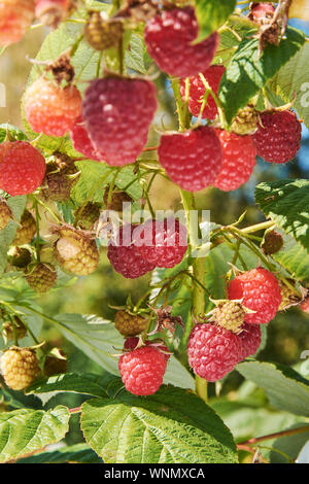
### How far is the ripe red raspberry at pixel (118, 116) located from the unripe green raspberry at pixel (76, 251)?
The distance from the ripe red raspberry at pixel (118, 116) to the unripe green raspberry at pixel (76, 251) is 7.8 centimetres.

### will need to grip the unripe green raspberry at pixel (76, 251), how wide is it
The breadth of the unripe green raspberry at pixel (76, 251) is about 1.4 centimetres.

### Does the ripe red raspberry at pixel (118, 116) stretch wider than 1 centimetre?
Yes

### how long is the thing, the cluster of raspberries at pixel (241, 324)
The overall length of the cluster of raspberries at pixel (241, 324) works out to 4.0 centimetres.

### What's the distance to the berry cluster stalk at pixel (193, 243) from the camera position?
Relative to the camera, the berry cluster stalk at pixel (193, 243) sits at a depth of 29.4 centimetres.

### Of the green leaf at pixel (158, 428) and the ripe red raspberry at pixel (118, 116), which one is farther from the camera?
Out of the ripe red raspberry at pixel (118, 116) and the green leaf at pixel (158, 428), the one further from the camera is the green leaf.

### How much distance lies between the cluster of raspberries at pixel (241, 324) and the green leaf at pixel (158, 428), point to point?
In the real scene, the cluster of raspberries at pixel (241, 324) and the green leaf at pixel (158, 428) are separated by 4.4 centimetres, point to point.

